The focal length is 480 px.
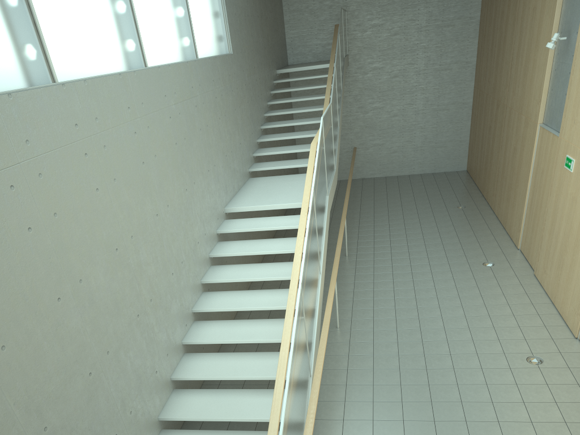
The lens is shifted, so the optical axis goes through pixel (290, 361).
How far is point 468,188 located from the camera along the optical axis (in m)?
11.9

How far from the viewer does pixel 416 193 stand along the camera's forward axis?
476 inches

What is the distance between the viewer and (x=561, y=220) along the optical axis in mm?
6551

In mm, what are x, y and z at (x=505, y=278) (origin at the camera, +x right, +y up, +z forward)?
(3454, 1333, 7712)

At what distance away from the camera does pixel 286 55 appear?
12.4 m

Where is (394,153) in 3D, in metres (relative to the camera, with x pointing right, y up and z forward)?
(2.91, 5.78, 13.39)

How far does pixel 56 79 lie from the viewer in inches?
136

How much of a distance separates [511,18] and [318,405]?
27.6ft

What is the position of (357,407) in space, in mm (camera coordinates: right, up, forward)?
(770, -523, 5472)

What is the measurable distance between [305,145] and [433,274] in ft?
11.2

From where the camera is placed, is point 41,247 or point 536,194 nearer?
point 41,247

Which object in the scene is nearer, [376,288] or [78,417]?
[78,417]

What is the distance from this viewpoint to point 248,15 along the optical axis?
8.64 metres

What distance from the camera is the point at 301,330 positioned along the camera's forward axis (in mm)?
4369

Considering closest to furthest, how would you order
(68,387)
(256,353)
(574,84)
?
(68,387), (256,353), (574,84)

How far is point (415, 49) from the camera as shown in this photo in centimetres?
1198

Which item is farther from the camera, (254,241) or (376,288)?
(376,288)

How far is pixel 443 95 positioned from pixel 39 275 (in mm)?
12514

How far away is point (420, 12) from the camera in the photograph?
11559 millimetres

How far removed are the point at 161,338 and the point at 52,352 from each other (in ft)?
5.62

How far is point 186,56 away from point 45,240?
391 cm

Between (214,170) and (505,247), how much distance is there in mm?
5369

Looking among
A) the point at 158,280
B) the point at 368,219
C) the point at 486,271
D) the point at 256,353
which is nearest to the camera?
the point at 158,280
